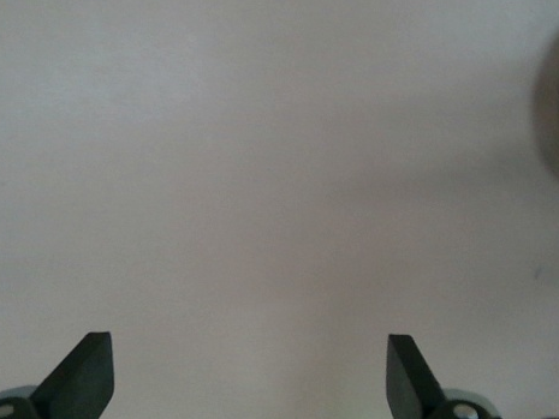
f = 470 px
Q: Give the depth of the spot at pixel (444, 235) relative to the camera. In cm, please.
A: 64.8 cm
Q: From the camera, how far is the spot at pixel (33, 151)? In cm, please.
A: 62.4 cm
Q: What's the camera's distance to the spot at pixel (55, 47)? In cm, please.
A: 58.8 cm
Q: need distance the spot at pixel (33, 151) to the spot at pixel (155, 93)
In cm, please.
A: 18.9 cm
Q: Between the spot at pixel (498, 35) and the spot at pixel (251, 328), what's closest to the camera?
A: the spot at pixel (498, 35)
